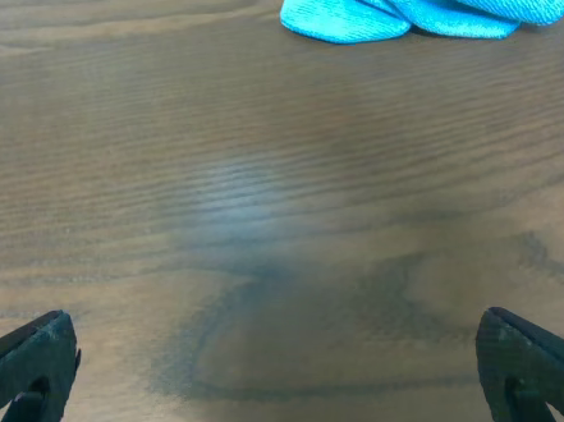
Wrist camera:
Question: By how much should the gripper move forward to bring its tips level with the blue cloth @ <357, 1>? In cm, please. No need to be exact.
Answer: Approximately 21 centimeters.

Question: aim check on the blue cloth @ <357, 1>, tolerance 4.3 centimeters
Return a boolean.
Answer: False

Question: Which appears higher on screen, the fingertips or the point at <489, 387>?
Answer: The fingertips.

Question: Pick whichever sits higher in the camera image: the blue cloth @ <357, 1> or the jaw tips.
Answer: The blue cloth @ <357, 1>.

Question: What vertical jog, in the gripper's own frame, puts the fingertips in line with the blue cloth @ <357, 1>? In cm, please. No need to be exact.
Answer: Up 7 centimeters.

